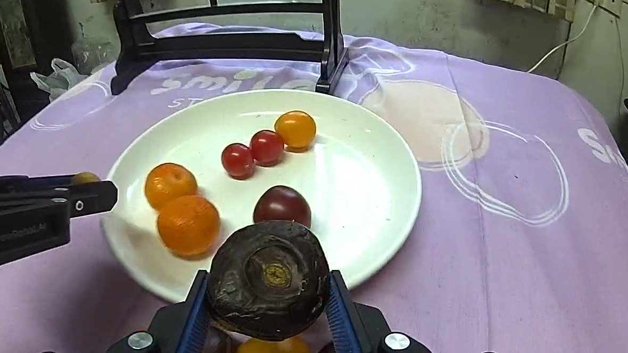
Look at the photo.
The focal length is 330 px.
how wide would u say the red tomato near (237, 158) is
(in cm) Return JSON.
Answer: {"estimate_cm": 3}
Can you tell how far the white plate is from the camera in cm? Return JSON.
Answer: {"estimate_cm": 27}
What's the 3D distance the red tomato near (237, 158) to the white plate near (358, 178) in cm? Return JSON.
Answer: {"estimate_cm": 10}
